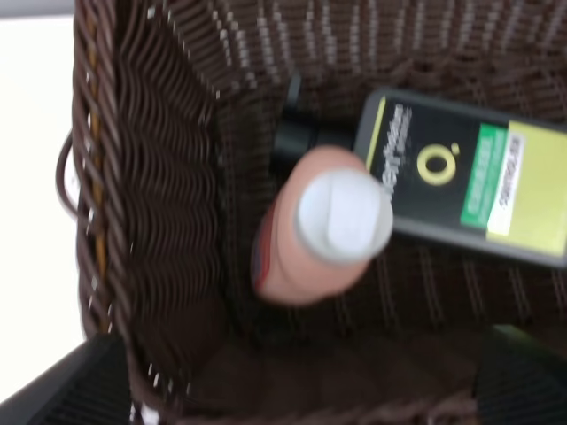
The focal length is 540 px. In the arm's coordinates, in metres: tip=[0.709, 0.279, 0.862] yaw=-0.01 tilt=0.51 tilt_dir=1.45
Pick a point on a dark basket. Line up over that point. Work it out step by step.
Dark basket: pixel (180, 81)
Spot straight below the gripper: (276, 305)
Error right in the image ≈ -0.045 m
Error up in the image ≈ 0.105 m
Image right, in the arm's axes = (cos(yaw), sin(yaw)) = (cos(-0.01), sin(-0.01)) = (1.000, -0.010)
Image up, in the arm's axes = (-sin(yaw), cos(yaw)) = (0.010, 1.000)
Move = error right × image right + error up × image up = -0.045 × (1.000, -0.010) + 0.105 × (0.010, 1.000) = (-0.044, 0.105) m
New position = tip + move = (0.709, 0.279) + (-0.044, 0.105) = (0.665, 0.384) m
Length of the move = √((-0.044)² + 0.105²) = 0.114 m
Lined up before moving (within 0.02 m)? 0.114 ≥ 0.02, so no
